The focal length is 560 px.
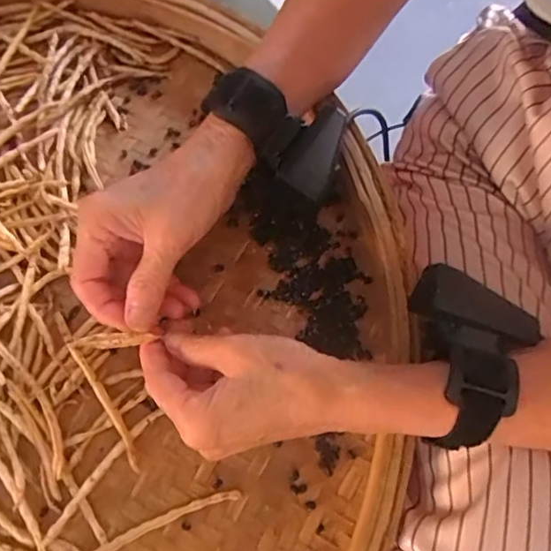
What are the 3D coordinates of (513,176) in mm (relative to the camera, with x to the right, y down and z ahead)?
(158, -66, 378)

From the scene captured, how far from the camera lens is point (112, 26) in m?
0.452

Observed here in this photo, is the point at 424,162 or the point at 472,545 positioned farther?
the point at 424,162

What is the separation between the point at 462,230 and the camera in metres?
0.389

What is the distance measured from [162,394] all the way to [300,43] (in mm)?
226

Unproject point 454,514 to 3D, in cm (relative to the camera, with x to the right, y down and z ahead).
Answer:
(9.9, 13.2, 31.3)

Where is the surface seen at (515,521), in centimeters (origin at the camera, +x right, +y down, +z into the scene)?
(12.9, 13.2, 30.4)

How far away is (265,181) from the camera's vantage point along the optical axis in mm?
395

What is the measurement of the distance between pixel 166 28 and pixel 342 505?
368 millimetres

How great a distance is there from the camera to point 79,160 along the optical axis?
39.4 centimetres

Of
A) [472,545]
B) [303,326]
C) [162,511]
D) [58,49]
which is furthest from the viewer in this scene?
[58,49]

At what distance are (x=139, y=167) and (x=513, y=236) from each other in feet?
0.874

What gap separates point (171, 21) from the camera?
43.5 centimetres

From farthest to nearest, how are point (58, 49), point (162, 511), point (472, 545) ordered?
point (58, 49) → point (162, 511) → point (472, 545)

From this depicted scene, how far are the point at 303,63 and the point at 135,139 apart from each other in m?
0.138

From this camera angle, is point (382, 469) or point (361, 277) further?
point (361, 277)

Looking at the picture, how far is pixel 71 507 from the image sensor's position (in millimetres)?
329

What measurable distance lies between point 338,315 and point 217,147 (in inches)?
5.54

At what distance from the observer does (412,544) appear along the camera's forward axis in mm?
313

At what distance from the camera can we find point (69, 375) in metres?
0.349

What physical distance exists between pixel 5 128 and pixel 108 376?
0.646 ft

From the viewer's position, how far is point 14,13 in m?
0.449

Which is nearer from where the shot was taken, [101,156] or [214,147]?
[214,147]
